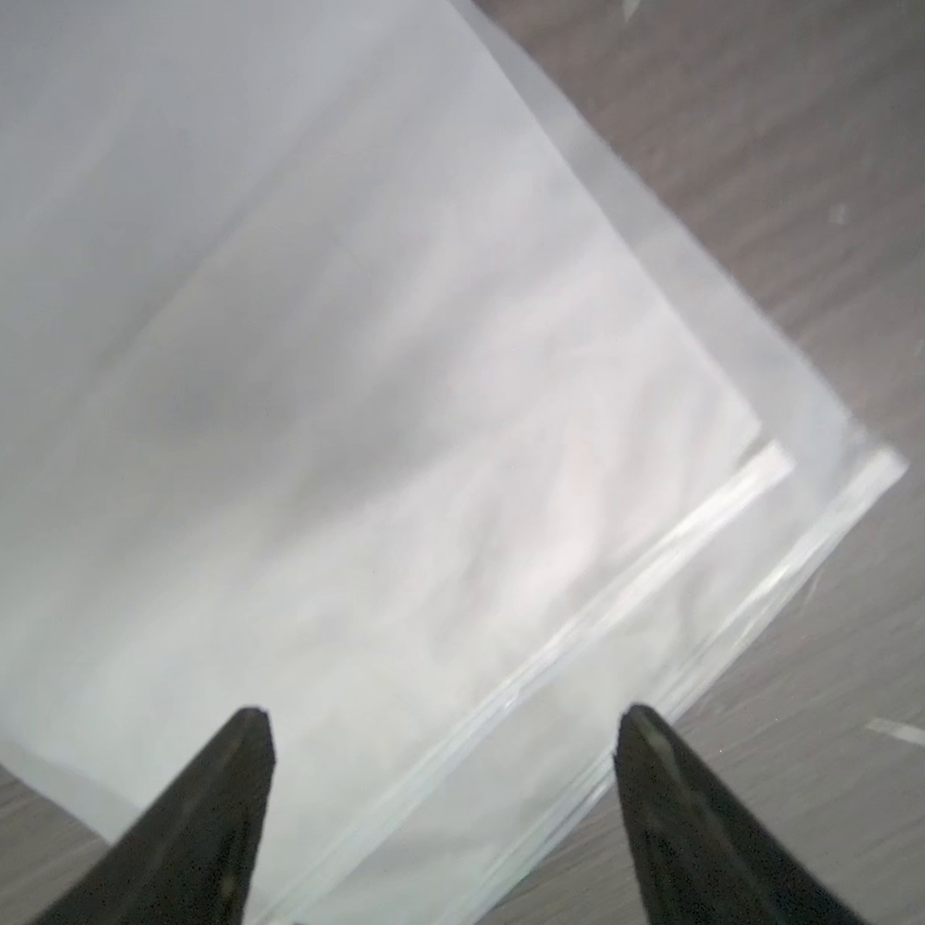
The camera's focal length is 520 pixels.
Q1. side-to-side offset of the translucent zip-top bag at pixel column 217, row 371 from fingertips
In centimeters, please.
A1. left by 6.2

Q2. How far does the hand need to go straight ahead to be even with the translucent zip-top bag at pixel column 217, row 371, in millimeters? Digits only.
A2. 77

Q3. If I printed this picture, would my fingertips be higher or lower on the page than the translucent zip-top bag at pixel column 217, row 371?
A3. lower

